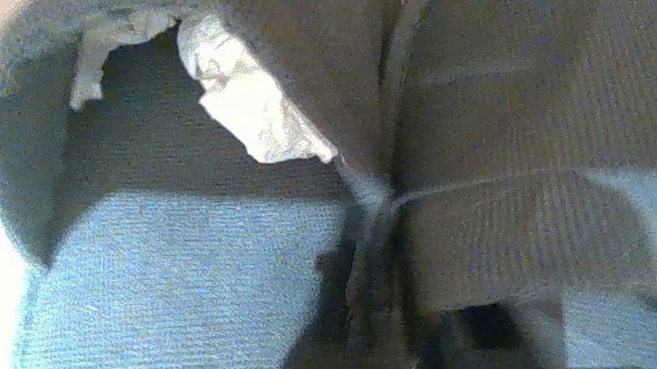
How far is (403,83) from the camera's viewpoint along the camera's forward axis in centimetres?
12.9

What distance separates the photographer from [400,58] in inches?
5.25

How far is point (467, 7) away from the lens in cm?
13.0

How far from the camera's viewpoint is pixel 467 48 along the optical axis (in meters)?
0.12

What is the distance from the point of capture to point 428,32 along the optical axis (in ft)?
0.44

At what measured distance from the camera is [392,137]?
0.12 m

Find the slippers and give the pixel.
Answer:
(535, 135)
